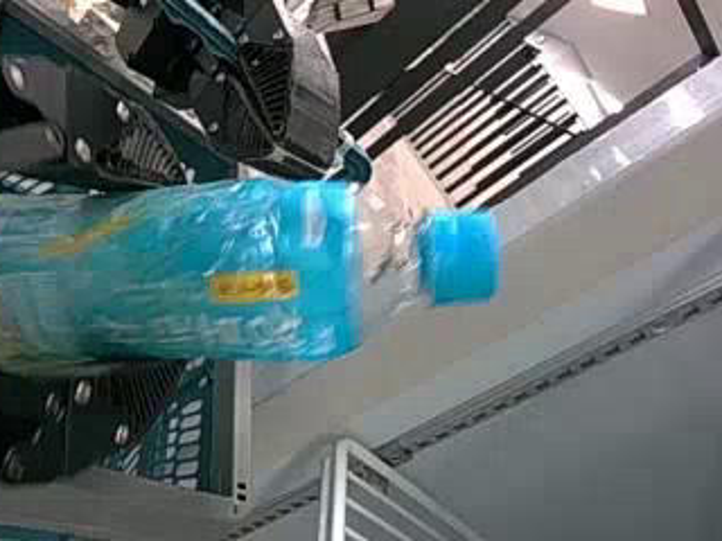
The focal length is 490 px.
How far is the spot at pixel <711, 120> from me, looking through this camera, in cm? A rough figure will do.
About 21 cm.
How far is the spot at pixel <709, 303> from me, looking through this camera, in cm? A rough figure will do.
About 25 cm.
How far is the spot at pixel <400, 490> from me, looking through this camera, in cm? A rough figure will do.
About 33 cm.
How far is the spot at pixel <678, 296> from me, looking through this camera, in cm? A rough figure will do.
About 25 cm.
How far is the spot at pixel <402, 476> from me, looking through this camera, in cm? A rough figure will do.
About 33 cm.
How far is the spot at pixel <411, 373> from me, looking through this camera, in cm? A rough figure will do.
About 29 cm.
